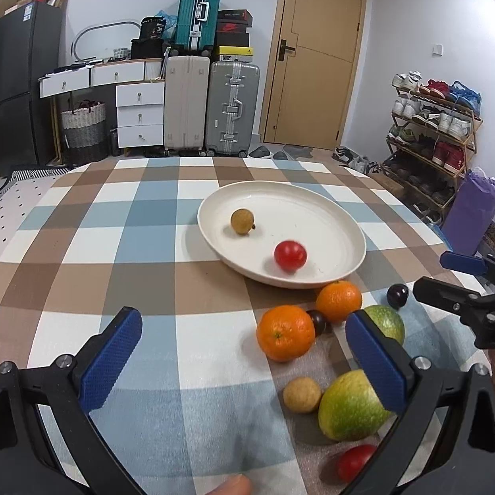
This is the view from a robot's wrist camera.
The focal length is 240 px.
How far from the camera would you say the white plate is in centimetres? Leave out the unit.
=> 35.3
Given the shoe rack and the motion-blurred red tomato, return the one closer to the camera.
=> motion-blurred red tomato
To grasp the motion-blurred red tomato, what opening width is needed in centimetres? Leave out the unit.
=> 3.2
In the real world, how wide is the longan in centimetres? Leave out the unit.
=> 3.0
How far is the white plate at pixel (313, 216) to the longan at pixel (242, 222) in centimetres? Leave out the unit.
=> 12.4
